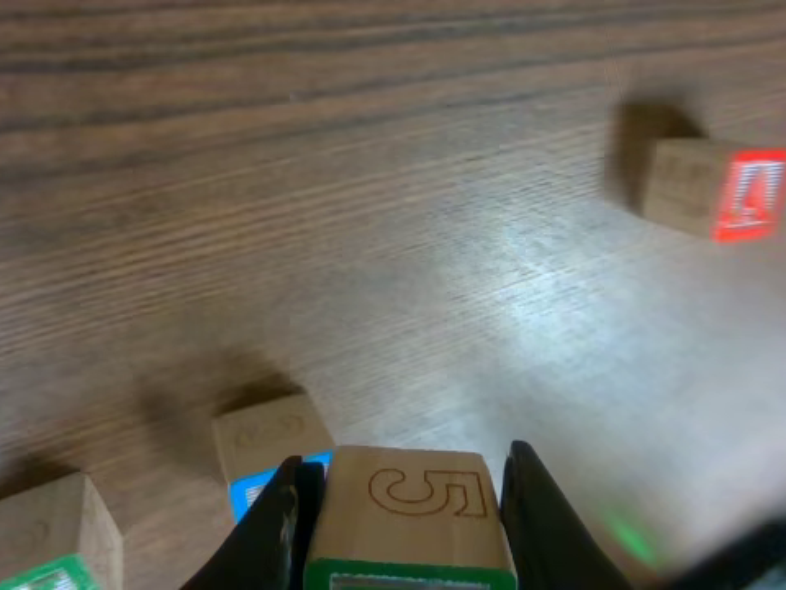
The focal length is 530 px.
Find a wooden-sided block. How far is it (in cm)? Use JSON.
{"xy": [716, 181], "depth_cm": 17.1}
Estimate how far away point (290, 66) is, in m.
0.132
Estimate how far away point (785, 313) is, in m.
0.273
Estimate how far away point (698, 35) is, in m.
0.182
